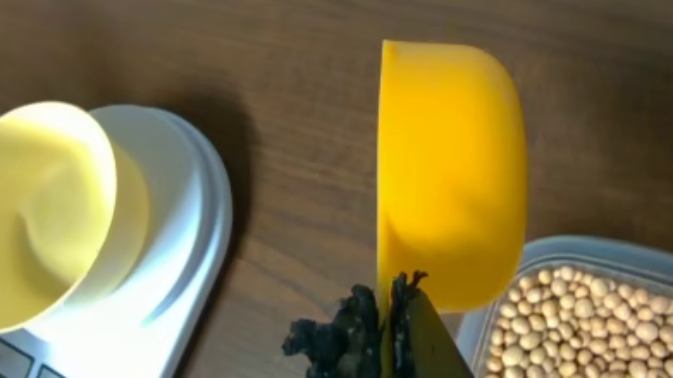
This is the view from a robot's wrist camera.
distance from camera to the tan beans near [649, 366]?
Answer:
22.0 centimetres
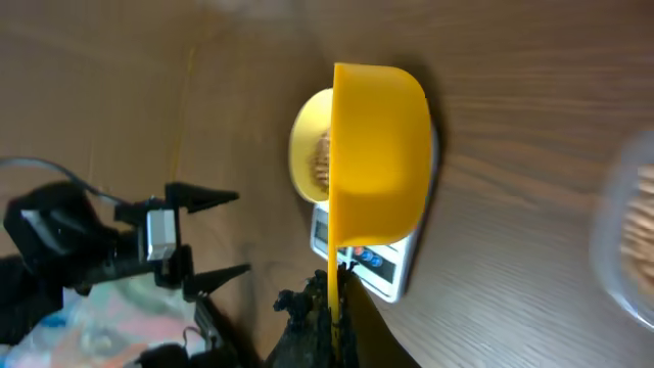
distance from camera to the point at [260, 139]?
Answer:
61.7 centimetres
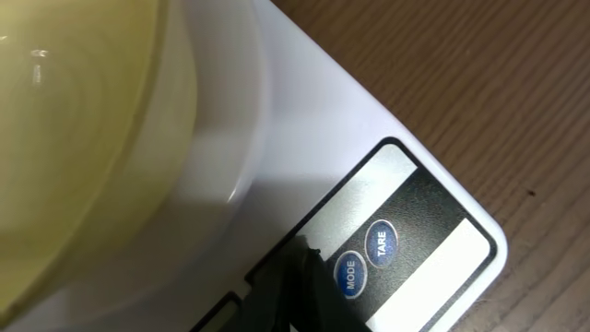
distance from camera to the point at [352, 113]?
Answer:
10.1 centimetres
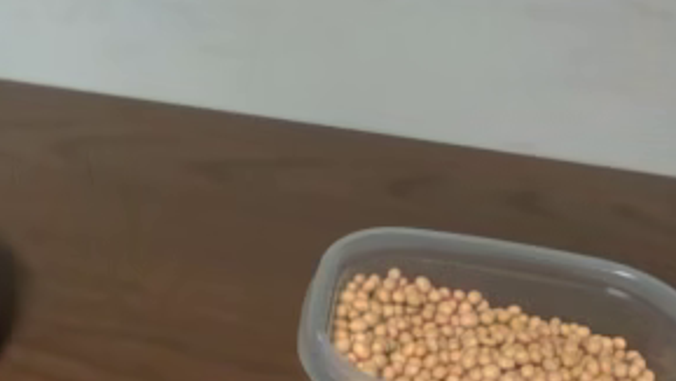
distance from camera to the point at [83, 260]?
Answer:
42.2 centimetres
